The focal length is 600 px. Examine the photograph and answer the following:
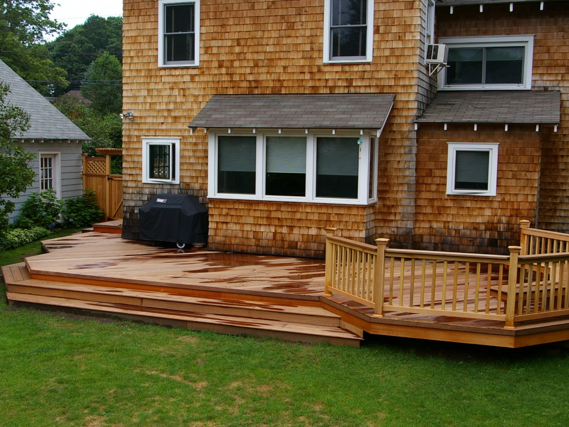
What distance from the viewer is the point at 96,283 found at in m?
8.47

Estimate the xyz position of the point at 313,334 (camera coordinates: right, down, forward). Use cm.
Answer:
(32, 137, 683)

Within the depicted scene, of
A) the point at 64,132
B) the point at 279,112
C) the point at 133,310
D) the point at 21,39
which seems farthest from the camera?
the point at 21,39

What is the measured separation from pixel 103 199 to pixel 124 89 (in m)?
5.26

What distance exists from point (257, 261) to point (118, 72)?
3242 cm

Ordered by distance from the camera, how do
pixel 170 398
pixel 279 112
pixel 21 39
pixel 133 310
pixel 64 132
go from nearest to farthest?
pixel 170 398 < pixel 133 310 < pixel 279 112 < pixel 64 132 < pixel 21 39

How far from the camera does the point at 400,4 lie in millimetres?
9815

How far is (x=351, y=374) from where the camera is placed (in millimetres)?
6031

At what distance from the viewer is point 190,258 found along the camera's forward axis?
9906 millimetres

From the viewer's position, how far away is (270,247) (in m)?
10.3

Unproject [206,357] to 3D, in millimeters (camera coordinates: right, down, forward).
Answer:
(-827, 1538, 6406)

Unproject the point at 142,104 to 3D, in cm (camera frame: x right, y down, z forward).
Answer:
(-270, -207, 1143)

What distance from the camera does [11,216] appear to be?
14.4m

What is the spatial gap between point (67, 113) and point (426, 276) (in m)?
21.2

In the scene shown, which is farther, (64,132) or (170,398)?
(64,132)

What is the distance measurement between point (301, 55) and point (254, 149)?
6.06 ft

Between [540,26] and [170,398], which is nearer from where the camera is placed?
[170,398]

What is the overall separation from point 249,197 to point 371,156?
2.17m

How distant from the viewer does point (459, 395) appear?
18.5ft

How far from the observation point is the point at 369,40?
1004cm

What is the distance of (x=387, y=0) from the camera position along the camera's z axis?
389 inches

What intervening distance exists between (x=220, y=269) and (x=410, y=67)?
14.9 ft

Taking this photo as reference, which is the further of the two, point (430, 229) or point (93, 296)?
point (430, 229)
